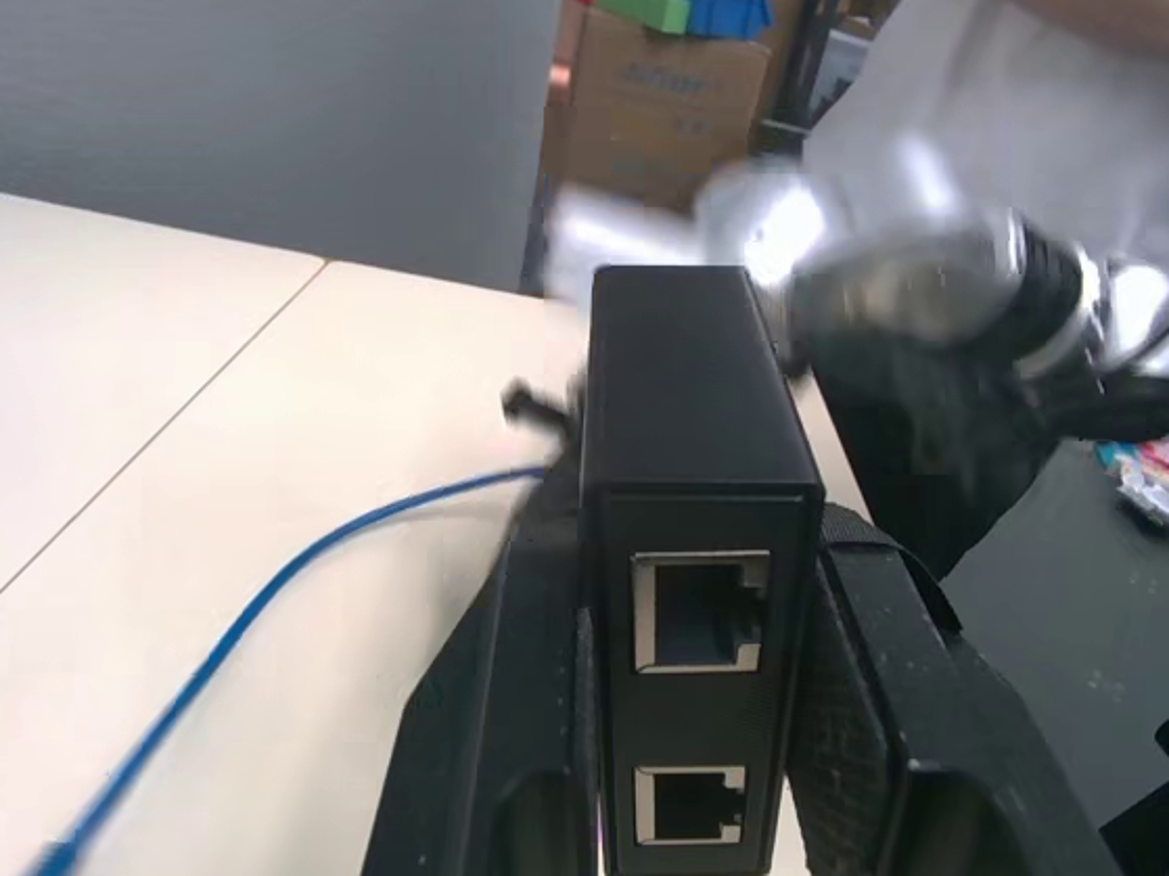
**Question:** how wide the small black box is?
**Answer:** 1.9 centimetres

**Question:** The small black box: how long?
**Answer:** 7.1 centimetres

